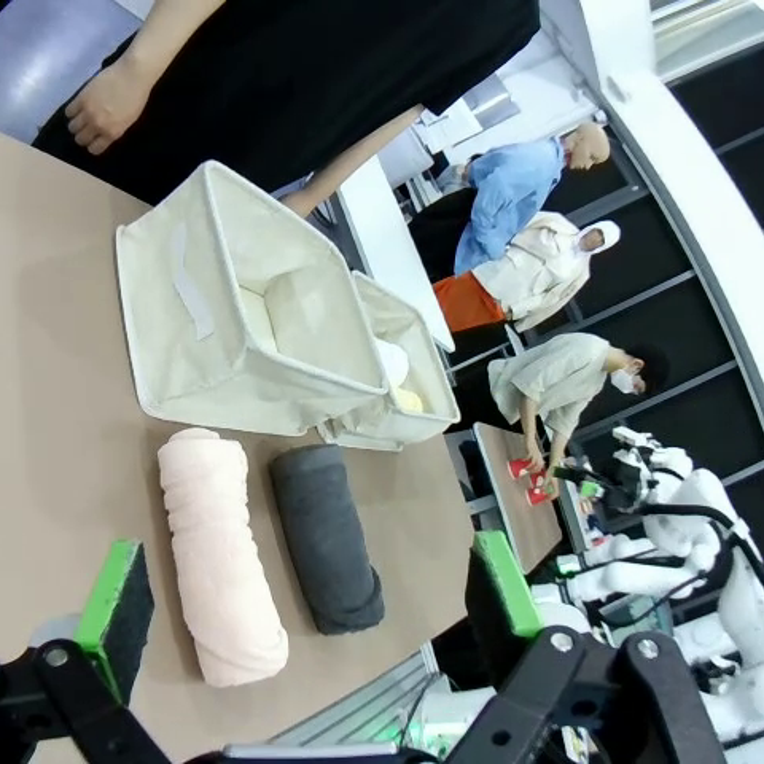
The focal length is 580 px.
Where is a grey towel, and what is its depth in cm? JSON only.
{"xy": [328, 532], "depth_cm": 58.4}
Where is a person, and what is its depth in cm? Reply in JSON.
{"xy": [319, 80], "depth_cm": 62.4}
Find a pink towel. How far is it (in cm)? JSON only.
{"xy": [217, 559], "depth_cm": 43.5}
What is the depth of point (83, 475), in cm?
42.7
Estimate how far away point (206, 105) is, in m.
0.643
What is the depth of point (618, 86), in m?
3.590
